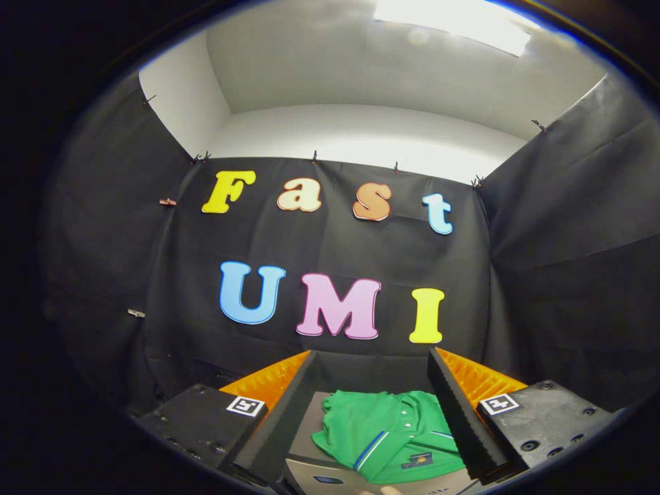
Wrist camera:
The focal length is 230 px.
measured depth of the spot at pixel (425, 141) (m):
1.82
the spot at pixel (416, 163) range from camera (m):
1.36
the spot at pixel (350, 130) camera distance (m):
1.94
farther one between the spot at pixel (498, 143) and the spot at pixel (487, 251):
spot at pixel (498, 143)
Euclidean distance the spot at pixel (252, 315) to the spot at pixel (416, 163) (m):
1.42
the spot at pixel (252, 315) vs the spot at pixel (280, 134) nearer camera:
spot at pixel (252, 315)
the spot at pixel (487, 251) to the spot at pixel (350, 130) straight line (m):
1.78
